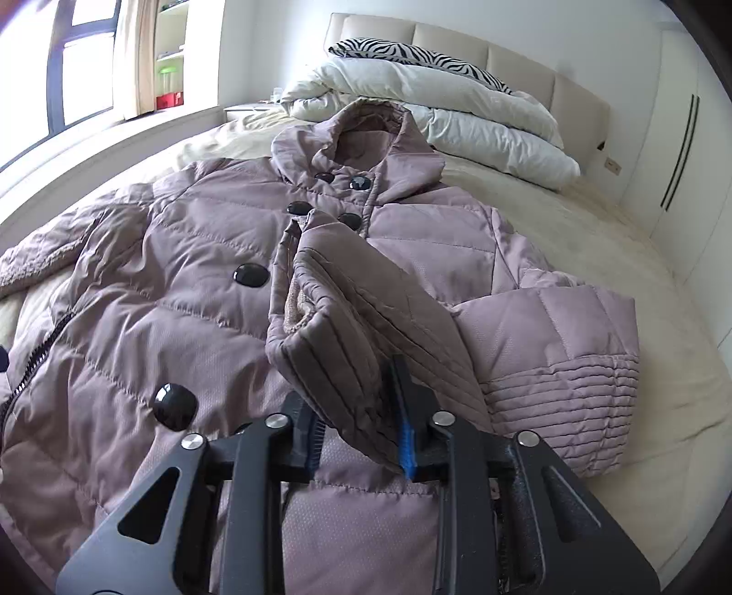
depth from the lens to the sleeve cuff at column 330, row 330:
0.082 m
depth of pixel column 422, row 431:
0.071 m
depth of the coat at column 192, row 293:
0.169 m
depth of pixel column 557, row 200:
0.590 m
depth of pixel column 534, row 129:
0.598 m
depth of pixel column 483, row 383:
0.136 m
